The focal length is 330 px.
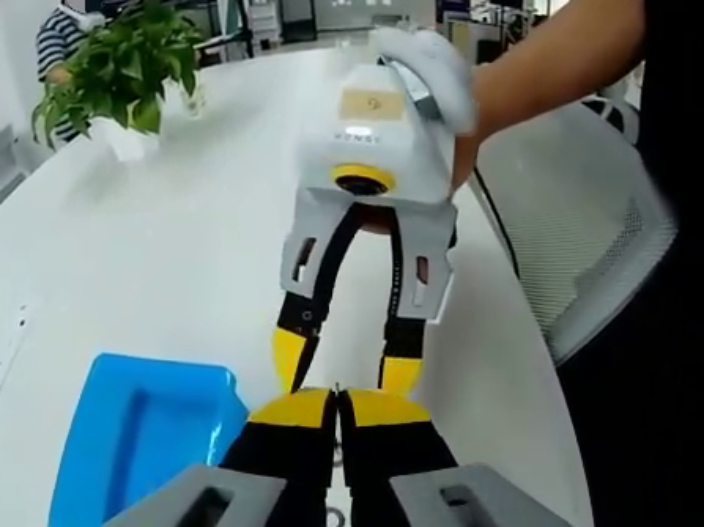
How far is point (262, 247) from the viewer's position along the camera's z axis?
1.170ft

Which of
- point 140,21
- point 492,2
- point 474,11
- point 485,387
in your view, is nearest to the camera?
point 485,387

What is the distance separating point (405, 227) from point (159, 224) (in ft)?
1.212

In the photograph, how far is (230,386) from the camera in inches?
7.40

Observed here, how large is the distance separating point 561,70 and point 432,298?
0.598ft

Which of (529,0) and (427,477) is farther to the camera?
(529,0)

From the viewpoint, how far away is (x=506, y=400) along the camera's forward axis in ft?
0.713

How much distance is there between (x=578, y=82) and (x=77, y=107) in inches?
29.33

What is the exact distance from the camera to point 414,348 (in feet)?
0.575

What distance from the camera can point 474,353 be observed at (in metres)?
0.251

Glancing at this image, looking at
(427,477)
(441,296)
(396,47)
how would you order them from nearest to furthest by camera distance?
1. (427,477)
2. (396,47)
3. (441,296)

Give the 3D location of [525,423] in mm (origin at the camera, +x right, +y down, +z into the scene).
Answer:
(128, 120, 201)

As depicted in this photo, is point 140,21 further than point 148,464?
Yes

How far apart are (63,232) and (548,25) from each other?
27.27 inches

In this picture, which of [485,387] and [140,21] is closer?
[485,387]

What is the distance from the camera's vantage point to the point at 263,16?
4.533 meters

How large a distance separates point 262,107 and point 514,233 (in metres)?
0.669

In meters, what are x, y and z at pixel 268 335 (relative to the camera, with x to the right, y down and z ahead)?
(-0.071, 0.063, 0.274)

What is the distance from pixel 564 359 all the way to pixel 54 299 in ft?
1.866

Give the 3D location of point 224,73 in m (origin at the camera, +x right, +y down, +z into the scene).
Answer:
(-0.569, -0.849, 1.236)

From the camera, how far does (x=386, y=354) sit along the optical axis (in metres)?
0.176

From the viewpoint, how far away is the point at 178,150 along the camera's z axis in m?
0.586

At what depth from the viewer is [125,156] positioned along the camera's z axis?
573 millimetres
